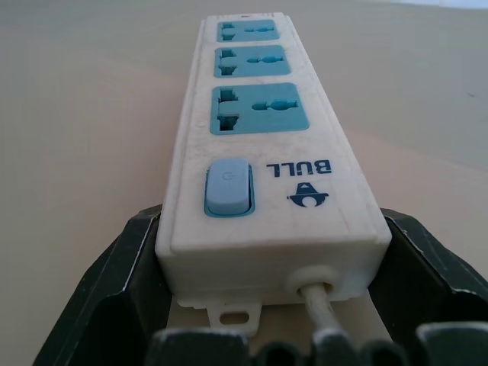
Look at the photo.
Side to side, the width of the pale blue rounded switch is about 0.011 metres.
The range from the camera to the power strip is 0.072 metres.
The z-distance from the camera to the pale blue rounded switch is 0.073 metres.
